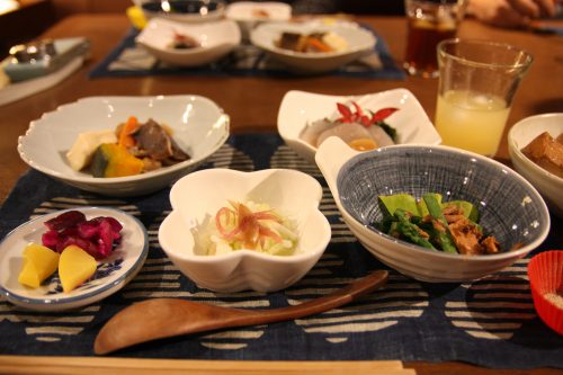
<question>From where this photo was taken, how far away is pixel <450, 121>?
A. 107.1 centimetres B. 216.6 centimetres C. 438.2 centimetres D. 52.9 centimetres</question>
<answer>D. 52.9 centimetres</answer>
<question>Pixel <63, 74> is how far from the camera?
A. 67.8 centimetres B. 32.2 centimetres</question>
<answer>A. 67.8 centimetres</answer>
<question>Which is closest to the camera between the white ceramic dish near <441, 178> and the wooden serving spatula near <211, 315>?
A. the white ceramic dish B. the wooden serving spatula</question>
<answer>B. the wooden serving spatula</answer>
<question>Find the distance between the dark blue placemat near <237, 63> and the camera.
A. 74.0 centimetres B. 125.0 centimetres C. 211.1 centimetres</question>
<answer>A. 74.0 centimetres</answer>
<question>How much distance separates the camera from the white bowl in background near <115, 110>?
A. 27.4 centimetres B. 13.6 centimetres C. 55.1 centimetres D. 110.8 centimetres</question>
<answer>C. 55.1 centimetres</answer>
